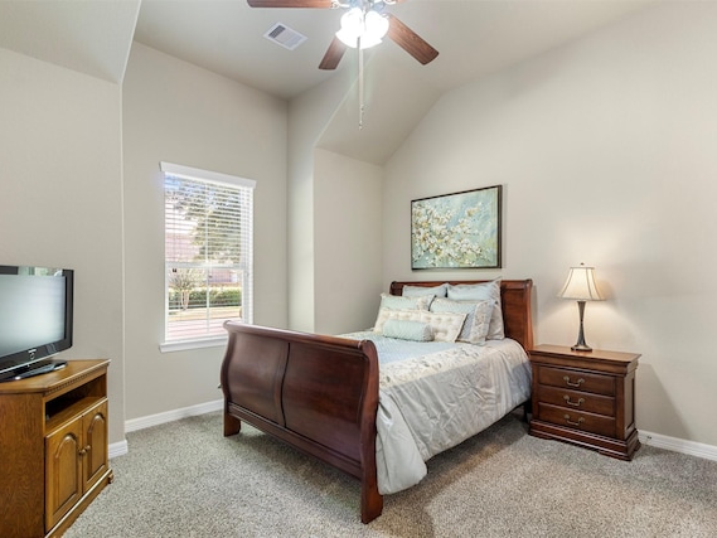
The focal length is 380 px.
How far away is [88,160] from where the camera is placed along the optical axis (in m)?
2.58

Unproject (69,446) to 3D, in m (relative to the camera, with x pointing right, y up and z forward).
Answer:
(-1.49, -0.92, 1.99)

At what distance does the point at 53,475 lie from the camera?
6.05 ft

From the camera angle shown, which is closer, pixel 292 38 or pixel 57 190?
pixel 57 190

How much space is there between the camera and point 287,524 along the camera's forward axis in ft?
6.37

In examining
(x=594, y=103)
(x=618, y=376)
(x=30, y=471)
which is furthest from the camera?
(x=594, y=103)

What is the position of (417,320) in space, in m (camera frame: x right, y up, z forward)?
(0.53, -0.46, 3.45)

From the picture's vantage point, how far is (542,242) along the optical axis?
3.42m

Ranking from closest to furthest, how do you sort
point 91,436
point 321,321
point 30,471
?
point 30,471 → point 91,436 → point 321,321

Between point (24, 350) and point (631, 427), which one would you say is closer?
point (24, 350)

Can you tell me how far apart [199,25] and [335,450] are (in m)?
3.27

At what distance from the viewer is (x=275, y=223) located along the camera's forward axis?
4.21 meters

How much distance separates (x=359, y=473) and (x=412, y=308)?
6.06 feet

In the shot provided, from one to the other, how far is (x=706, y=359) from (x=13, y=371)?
429cm

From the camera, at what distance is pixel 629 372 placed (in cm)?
268

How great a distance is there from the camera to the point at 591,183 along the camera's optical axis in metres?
3.16

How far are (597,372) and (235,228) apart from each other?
3376mm

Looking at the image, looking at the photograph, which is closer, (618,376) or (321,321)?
(618,376)

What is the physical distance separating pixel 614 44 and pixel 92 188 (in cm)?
405

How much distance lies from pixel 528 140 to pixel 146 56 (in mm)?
3440

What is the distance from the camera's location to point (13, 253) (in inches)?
90.5

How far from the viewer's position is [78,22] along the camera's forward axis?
2277 mm

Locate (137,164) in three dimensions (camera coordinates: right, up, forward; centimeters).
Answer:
(-187, 89, 326)
